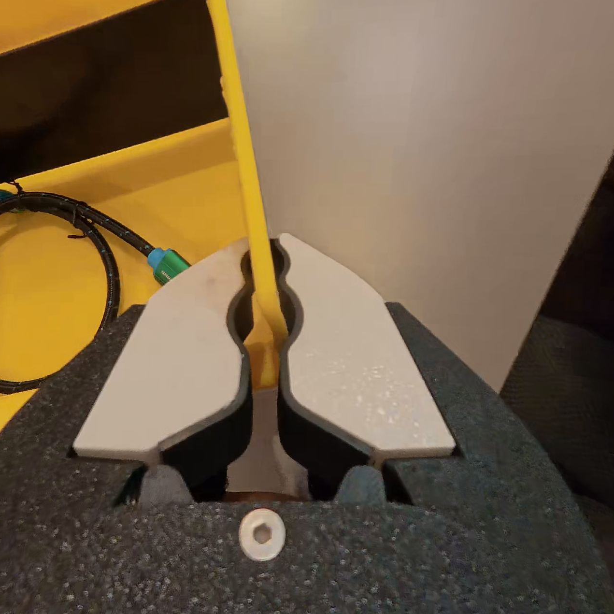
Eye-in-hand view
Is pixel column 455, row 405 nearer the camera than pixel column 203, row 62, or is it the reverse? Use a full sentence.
Looking at pixel column 455, row 405 and pixel column 203, row 62, the camera sits closer to pixel column 455, row 405.

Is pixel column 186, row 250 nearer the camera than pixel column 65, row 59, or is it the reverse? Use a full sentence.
Looking at pixel column 186, row 250 and pixel column 65, row 59, the camera sits closer to pixel column 65, row 59.

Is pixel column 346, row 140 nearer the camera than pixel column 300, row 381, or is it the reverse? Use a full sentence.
Looking at pixel column 346, row 140 and pixel column 300, row 381, the camera sits closer to pixel column 300, row 381.

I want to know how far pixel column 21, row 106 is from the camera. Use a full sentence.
Relative to the camera, pixel column 21, row 106 sits at a depth of 164 millimeters.

